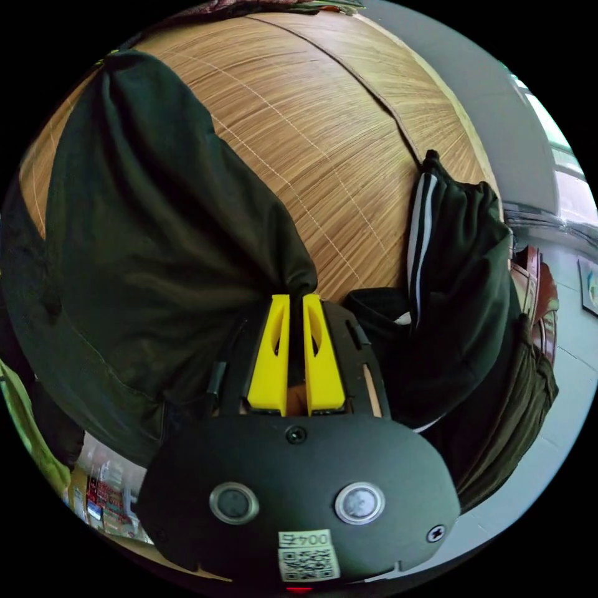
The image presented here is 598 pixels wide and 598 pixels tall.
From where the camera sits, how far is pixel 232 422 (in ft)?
0.153

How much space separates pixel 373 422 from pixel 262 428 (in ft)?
0.117

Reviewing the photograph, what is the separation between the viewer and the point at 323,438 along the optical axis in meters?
0.043

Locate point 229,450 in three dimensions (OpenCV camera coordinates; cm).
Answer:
(-2.1, 4.4, 3.9)

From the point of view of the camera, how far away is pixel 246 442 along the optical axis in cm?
4.2

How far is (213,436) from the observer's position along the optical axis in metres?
0.042

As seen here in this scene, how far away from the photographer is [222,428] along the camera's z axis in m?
0.045

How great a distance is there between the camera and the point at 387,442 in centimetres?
4.0

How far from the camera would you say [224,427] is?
0.045 meters

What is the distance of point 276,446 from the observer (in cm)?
4.1

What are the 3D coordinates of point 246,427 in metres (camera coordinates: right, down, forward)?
(-0.017, 0.039, 0.046)

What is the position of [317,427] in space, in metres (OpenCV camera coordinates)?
(0.005, 0.038, 0.046)

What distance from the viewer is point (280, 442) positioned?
42mm
